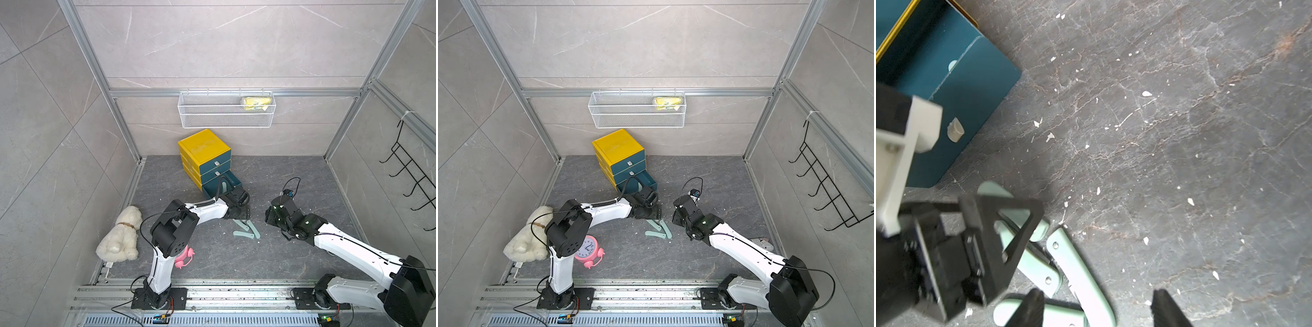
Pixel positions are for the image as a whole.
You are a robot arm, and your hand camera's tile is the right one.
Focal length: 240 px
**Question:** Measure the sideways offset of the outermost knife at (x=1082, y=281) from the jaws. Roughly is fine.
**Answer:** 0.02 m to the left

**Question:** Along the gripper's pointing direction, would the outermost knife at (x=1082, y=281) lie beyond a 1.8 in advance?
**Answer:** yes

